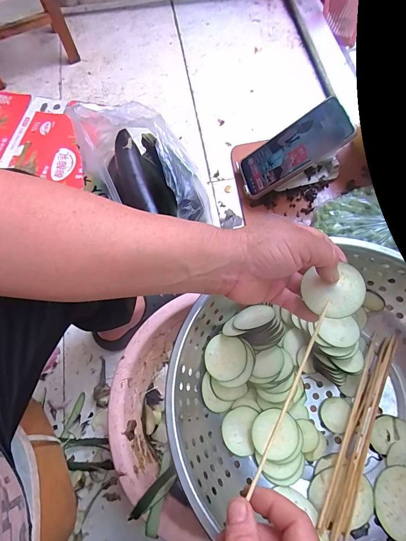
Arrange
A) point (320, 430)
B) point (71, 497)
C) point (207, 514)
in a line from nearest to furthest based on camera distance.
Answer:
point (207, 514), point (320, 430), point (71, 497)

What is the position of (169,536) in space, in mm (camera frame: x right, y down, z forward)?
(-47, 370, 431)

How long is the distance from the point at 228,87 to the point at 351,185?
64.9 cm

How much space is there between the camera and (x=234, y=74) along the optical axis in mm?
969

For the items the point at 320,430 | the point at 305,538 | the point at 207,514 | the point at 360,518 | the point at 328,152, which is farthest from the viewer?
the point at 328,152

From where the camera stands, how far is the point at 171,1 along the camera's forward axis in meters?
1.11

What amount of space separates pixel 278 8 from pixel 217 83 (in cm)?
40.2

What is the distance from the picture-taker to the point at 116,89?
96.1 centimetres

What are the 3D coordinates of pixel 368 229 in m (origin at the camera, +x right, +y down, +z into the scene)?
(0.224, -0.056, 0.421)

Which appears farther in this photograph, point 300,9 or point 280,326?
point 300,9

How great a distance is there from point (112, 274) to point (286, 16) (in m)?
1.25

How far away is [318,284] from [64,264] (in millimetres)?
217

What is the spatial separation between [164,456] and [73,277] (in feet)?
1.37

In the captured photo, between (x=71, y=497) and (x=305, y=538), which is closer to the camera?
(x=305, y=538)

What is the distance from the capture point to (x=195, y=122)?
906 mm

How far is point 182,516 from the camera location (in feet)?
1.50

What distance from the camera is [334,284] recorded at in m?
0.28

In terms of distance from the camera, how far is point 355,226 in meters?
0.43

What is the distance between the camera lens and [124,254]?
9.11 inches

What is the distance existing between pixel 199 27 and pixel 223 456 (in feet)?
4.08

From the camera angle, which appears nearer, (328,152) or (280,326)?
(280,326)

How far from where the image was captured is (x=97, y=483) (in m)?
0.59

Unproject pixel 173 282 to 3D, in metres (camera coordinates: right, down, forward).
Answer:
(-0.024, 0.010, 0.253)
